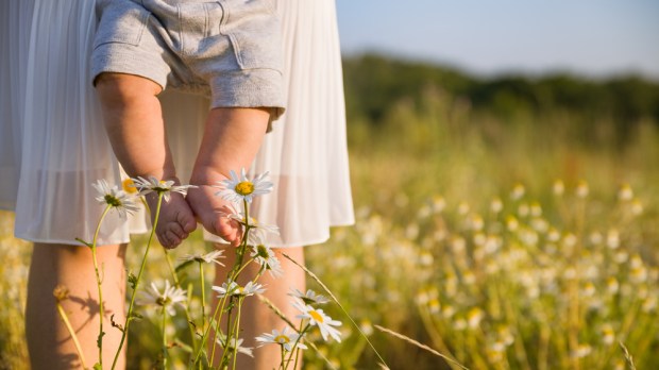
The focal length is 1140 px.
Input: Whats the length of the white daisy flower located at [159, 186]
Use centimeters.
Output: 6.0
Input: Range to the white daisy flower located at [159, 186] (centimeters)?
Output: 110.3
